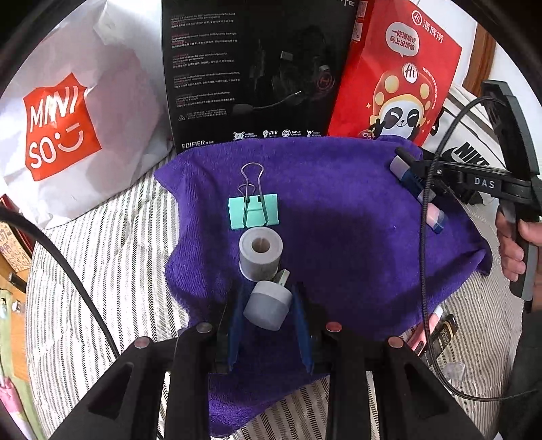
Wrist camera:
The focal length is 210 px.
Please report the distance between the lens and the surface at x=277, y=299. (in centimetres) 10.5cm
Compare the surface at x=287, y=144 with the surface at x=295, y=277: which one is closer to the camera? The surface at x=295, y=277
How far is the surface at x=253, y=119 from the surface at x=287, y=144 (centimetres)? 5.7cm
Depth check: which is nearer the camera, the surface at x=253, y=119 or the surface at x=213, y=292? The surface at x=213, y=292
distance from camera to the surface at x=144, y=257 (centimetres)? 15.9cm
